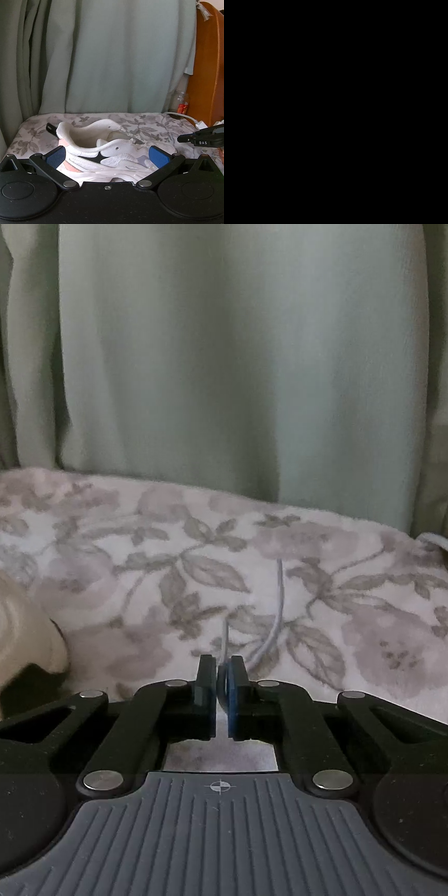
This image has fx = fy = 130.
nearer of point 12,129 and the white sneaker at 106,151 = white sneaker at 106,151
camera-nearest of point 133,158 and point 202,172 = point 202,172
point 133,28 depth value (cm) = 34.8
